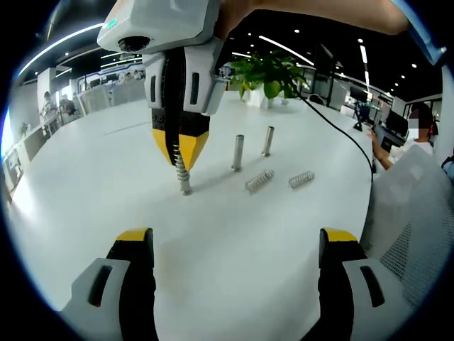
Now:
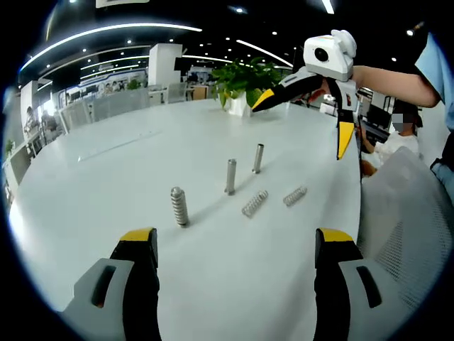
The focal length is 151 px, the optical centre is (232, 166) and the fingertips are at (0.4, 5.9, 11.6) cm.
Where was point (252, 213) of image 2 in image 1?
[256, 189]
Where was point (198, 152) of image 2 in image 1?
[211, 134]
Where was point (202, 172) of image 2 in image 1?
[212, 151]
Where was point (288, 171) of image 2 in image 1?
[297, 157]
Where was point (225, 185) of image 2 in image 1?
[232, 162]
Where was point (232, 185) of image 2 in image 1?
[238, 161]
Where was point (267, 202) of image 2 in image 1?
[271, 181]
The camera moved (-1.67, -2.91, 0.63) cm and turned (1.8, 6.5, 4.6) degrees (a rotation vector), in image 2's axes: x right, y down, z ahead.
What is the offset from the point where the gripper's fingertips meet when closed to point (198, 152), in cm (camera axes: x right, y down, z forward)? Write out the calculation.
Same point in image 1: (211, 134)
Lens distortion: too large to triangulate
Depth by eye ≈ 35.3 cm
Right of the camera ≈ -8.3 cm
Down from the camera ≈ -3.3 cm
From the fingertips = (right, down, depth) - fingertips = (-8.3, -3.3, 35.3) - (0.4, 5.9, 11.6) = (-8.7, -9.2, 23.7) cm
Between the fingers? no
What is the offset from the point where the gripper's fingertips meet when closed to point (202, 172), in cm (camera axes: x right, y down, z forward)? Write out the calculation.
Same point in image 1: (212, 151)
Lens distortion: too large to triangulate
Depth by eye ≈ 28.2 cm
Right of the camera ≈ -5.8 cm
Down from the camera ≈ 1.3 cm
From the fingertips = (right, down, depth) - fingertips = (-5.8, 1.3, 28.2) - (0.4, 5.9, 11.6) = (-6.2, -4.6, 16.6) cm
Between the fingers? no
